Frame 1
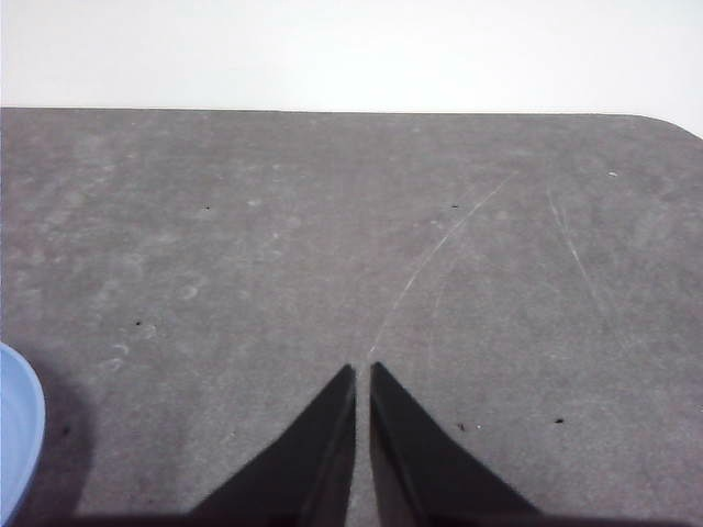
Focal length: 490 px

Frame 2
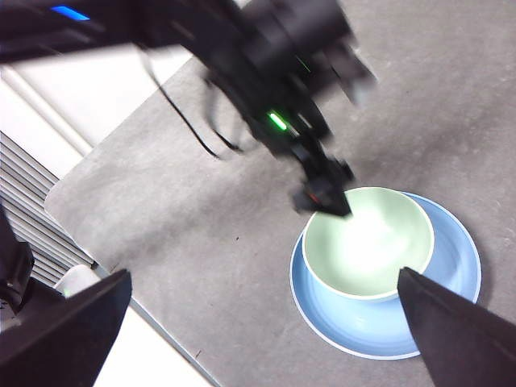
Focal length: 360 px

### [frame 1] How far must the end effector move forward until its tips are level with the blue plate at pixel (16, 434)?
8.3cm

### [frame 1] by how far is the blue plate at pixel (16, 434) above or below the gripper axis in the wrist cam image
Down by 8.7cm

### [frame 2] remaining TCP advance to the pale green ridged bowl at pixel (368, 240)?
28.9cm

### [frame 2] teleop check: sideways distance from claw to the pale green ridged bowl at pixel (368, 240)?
Right by 12.7cm

